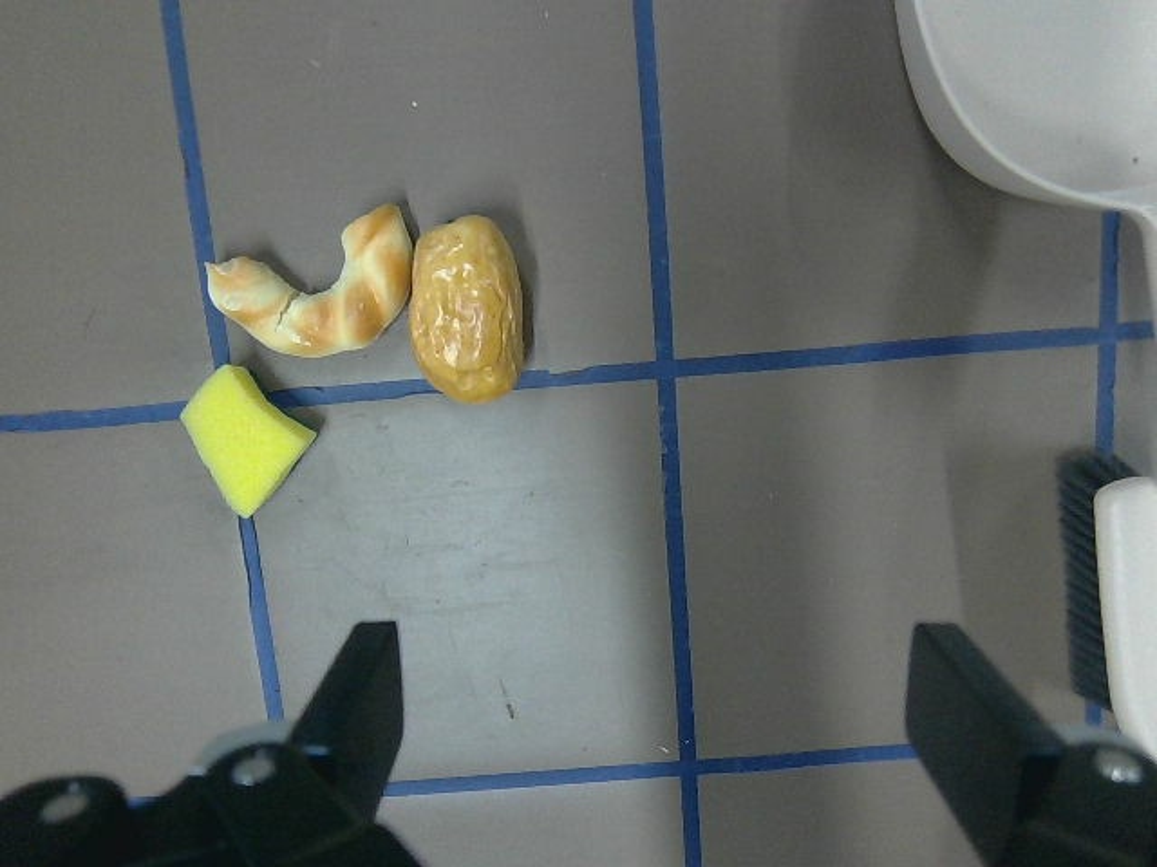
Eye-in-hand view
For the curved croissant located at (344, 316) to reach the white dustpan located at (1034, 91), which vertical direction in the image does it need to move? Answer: Up
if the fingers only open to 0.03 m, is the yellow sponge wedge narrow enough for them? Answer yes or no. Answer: No
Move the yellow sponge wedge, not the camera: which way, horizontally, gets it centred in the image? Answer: Right
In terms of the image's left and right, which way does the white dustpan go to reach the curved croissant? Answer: Left
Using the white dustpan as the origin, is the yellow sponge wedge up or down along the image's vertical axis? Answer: Down
